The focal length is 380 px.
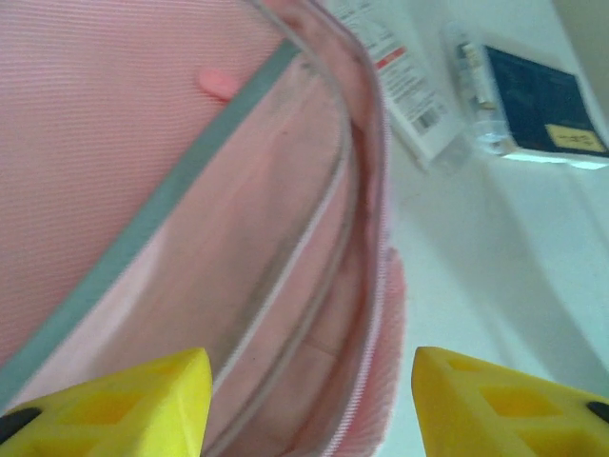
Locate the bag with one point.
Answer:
(143, 143)

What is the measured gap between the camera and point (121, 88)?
0.567ft

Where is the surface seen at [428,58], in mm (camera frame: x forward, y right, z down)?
(365, 122, -166)

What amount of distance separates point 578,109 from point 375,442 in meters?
0.48

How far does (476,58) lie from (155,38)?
321mm

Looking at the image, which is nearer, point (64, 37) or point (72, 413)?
point (72, 413)

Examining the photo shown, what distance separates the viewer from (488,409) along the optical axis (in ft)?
0.20

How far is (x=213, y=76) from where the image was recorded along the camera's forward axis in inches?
7.70

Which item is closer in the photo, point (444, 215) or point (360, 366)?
point (360, 366)

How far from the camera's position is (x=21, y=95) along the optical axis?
0.491 ft

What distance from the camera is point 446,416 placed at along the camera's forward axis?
0.07 m

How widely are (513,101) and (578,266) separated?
191mm

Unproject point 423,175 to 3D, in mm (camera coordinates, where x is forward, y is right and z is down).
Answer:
(325, 103, -45)

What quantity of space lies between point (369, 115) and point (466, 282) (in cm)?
17.9

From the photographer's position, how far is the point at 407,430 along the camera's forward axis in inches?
10.28

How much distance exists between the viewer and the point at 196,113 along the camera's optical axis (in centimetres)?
18.9

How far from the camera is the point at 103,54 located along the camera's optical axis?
17.0cm

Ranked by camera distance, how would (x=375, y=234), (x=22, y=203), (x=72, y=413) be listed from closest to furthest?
(x=72, y=413) < (x=22, y=203) < (x=375, y=234)
